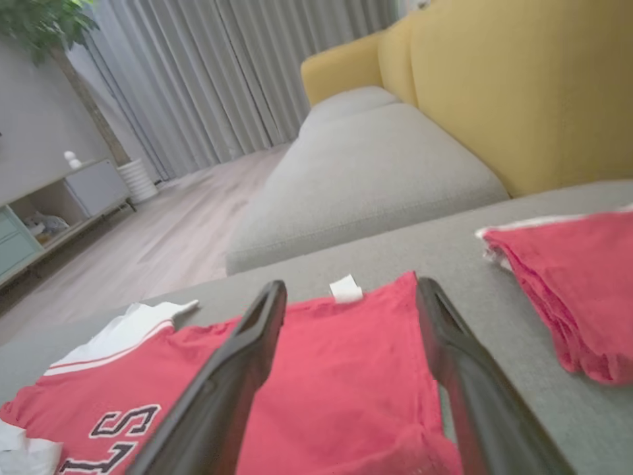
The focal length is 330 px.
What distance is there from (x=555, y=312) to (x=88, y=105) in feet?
12.114

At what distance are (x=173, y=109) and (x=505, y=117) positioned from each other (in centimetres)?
373.0

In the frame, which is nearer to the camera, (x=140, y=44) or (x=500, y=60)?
(x=500, y=60)

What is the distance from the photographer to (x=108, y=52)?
343.8 cm

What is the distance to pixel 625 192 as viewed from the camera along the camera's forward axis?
34.2 centimetres

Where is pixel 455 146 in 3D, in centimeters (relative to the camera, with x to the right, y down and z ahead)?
(31.1, -20.4, 71.4)

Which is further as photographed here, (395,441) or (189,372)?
(189,372)

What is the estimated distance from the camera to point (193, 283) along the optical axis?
4.467 ft

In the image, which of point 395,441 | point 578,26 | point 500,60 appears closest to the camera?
point 395,441

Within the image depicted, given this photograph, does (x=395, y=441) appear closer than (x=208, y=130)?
Yes

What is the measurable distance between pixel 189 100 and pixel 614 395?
4.014 meters

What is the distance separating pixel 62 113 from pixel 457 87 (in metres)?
3.356

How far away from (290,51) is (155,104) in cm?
151.1

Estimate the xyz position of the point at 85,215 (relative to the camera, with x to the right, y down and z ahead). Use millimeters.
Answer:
(-1675, -156, 2502)

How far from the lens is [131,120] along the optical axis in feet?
12.166

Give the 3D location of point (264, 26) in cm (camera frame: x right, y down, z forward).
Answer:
(-48.5, -197.9, 323.4)

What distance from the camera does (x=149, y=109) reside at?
11.963 ft

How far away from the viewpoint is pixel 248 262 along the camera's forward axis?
62.2 cm

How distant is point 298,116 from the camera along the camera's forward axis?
3559 millimetres

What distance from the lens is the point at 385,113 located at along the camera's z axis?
121.4 cm

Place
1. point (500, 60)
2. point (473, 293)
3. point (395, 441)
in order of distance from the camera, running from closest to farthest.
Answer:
point (395, 441), point (473, 293), point (500, 60)

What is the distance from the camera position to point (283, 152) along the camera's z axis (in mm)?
3224

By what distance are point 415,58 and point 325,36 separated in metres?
2.264
